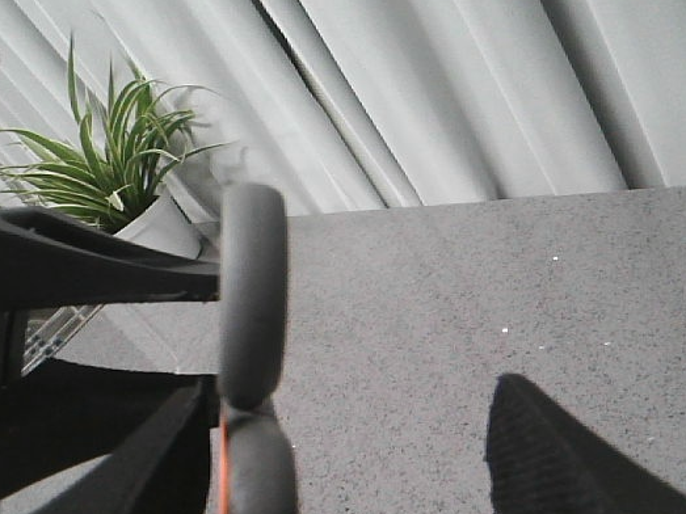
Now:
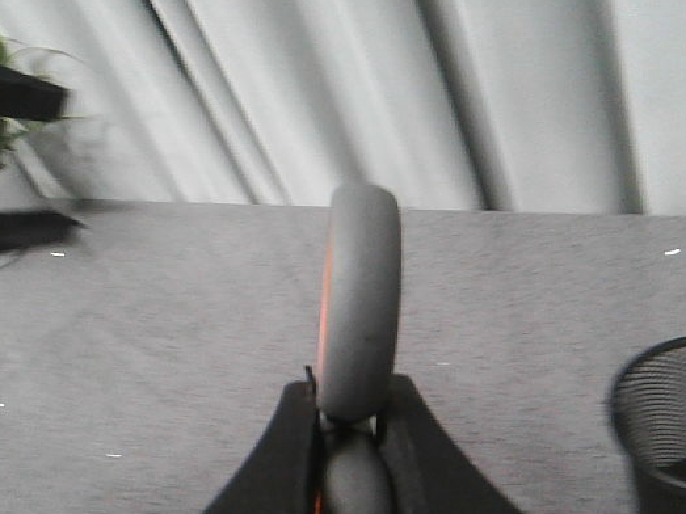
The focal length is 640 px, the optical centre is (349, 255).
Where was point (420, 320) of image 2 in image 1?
[574, 303]
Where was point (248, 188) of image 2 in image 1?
[380, 193]
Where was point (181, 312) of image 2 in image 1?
[331, 315]
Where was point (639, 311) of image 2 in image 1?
out of view
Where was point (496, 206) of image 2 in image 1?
[640, 184]
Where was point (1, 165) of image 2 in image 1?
[157, 197]
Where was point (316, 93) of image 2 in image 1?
[442, 93]
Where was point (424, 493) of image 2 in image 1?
on the gripper
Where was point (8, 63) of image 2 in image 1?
[156, 106]
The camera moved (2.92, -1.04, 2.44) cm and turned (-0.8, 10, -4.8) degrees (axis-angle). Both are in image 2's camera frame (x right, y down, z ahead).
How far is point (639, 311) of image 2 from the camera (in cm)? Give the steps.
Match in image 1: out of view, so can't triangulate
Depth ≈ 47.4 cm
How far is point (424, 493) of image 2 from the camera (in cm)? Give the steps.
Match in image 1: it moves with the camera, so can't triangulate
Depth ≈ 7.6 cm
